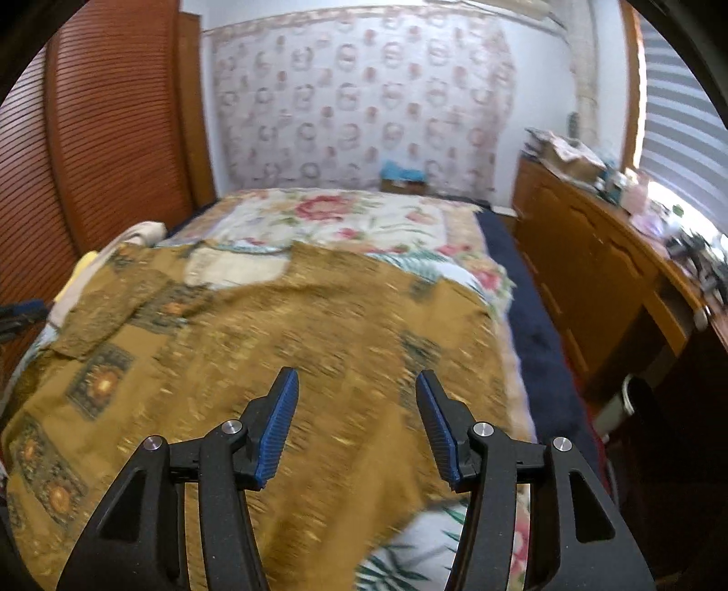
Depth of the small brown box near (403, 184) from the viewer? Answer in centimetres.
174.5 centimetres
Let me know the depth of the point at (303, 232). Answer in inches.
40.8 inches
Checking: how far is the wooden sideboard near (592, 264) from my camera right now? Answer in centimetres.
91.8 centimetres
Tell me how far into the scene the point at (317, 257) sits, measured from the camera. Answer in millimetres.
354 millimetres
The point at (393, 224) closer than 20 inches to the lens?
No
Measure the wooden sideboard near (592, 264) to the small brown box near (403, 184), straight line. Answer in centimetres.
126.4 centimetres
